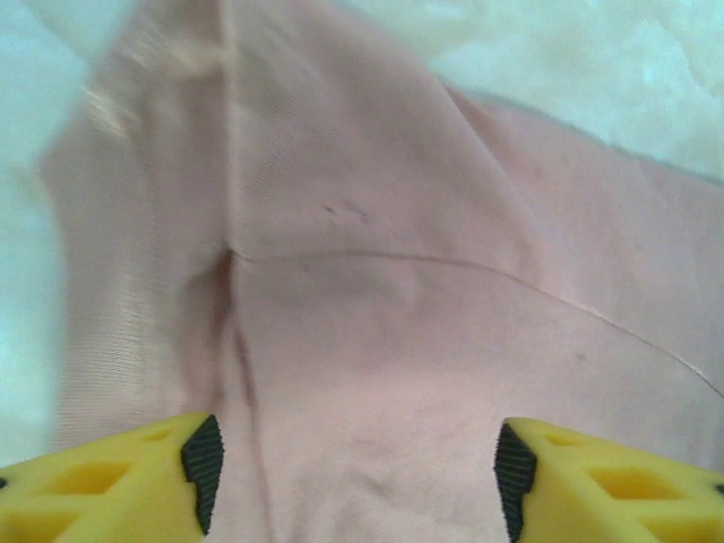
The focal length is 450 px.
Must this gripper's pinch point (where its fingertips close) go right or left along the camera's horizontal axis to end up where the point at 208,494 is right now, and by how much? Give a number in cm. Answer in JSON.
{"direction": "left", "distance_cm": 3.1}

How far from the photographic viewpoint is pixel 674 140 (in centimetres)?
17.6

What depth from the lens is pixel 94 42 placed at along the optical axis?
0.397 feet

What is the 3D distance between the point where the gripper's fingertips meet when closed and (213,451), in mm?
31

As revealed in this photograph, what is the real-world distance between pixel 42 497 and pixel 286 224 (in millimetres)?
93

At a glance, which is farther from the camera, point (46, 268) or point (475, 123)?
point (475, 123)

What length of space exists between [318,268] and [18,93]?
0.309ft

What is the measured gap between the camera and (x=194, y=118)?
129mm

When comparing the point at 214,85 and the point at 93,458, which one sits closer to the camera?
the point at 93,458

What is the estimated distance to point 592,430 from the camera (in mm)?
176

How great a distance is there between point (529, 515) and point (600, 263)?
0.395ft

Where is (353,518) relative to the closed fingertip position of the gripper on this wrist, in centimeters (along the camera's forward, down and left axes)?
(5.8, 4.9, 0.1)

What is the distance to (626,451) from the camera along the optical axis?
0.074m

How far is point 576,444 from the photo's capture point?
77 mm

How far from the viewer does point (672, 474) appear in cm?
6.7

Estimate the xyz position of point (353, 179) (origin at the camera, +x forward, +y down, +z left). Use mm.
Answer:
(143, -31, 0)

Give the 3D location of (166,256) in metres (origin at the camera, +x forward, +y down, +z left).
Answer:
(0.130, -0.006, 0.055)

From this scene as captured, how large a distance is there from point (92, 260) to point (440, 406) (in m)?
0.121

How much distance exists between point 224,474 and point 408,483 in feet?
0.208

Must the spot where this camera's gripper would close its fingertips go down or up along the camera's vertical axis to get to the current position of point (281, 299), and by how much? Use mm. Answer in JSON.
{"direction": "up", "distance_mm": 27}

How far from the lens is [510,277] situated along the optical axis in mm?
161

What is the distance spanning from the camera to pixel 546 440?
0.078m

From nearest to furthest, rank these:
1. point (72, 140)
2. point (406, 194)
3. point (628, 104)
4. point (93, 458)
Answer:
point (93, 458) → point (72, 140) → point (406, 194) → point (628, 104)

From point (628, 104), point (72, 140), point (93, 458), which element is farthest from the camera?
point (628, 104)

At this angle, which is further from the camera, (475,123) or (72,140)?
(475,123)

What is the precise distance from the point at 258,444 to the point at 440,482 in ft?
0.221

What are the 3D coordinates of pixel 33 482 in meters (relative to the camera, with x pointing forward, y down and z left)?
(0.065, 0.030, 0.047)
